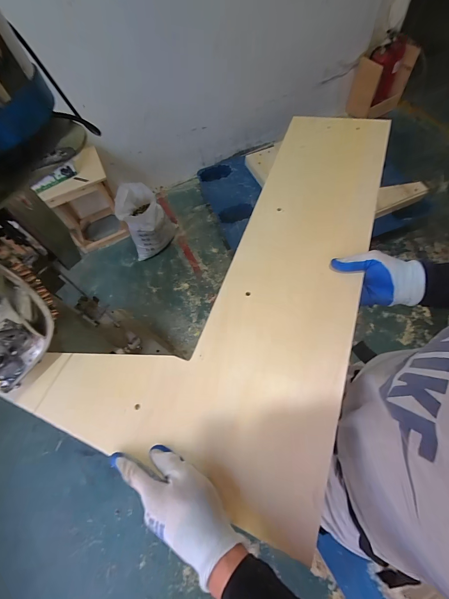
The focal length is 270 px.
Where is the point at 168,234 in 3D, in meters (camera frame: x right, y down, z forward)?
(-0.378, -0.439, 1.795)

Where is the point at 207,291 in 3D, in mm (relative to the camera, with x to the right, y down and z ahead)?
(-107, -50, 1632)

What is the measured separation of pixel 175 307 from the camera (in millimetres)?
1602

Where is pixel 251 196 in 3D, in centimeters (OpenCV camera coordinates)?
(17.2, -66.2, 173.1)

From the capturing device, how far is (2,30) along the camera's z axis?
274mm

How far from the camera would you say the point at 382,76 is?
1.85 metres

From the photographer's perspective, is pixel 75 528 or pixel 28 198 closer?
pixel 28 198

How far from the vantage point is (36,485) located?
1327mm

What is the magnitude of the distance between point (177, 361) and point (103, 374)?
0.410ft

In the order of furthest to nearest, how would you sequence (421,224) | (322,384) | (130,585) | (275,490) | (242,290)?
(421,224) > (130,585) > (242,290) > (322,384) > (275,490)

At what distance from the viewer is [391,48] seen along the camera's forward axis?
179.7 centimetres

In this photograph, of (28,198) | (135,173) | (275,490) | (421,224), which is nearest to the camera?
(275,490)

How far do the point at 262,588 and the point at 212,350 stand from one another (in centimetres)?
25.8

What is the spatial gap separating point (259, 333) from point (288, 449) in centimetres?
16.0

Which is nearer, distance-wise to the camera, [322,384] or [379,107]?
[322,384]

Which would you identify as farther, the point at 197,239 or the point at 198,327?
the point at 197,239

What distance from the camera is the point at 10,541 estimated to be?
121.4 cm

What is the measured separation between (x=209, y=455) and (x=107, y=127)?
1.81 meters

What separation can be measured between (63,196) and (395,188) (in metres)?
1.80

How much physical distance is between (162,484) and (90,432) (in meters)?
0.14

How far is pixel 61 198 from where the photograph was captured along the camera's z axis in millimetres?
1424

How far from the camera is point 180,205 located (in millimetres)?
1908

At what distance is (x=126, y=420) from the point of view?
0.41 meters
